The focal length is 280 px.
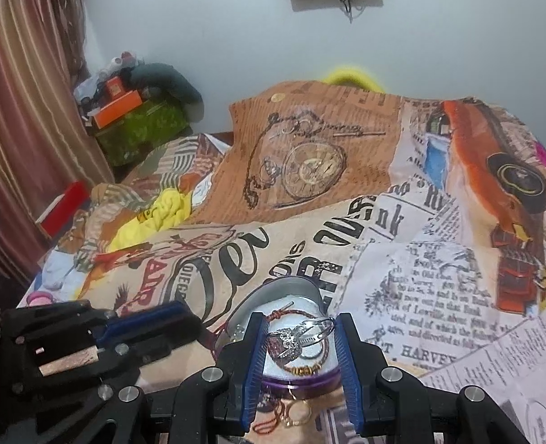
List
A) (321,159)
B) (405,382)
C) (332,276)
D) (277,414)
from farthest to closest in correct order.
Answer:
1. (321,159)
2. (332,276)
3. (277,414)
4. (405,382)

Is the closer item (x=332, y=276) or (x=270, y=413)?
(x=270, y=413)

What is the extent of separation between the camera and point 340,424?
15.2cm

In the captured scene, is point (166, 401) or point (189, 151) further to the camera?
point (189, 151)

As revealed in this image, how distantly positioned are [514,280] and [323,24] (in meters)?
1.286

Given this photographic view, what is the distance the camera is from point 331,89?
65.0 centimetres

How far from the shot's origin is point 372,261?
9.97 inches

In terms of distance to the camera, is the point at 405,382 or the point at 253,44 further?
the point at 253,44

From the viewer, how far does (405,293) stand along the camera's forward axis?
0.722 ft

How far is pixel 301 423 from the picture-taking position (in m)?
0.160

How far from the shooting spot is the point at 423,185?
35.4cm

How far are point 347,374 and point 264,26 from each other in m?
1.470

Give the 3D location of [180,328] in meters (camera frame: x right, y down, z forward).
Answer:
(-0.050, 0.054, 0.133)

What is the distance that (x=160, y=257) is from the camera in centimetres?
33.8

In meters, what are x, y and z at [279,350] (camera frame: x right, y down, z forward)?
(0.004, 0.092, 0.186)

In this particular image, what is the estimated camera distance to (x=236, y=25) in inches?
46.02

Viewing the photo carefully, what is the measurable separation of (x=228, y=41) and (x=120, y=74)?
604 millimetres

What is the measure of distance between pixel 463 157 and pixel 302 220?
0.385m

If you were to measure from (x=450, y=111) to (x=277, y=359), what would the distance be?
66.8 cm

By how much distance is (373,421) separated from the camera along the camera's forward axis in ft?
0.185

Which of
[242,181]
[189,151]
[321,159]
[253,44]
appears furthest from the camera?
[253,44]

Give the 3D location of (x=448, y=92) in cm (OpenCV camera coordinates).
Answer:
(78.1, -62.9, 99.7)

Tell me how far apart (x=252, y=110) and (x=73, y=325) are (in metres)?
0.579
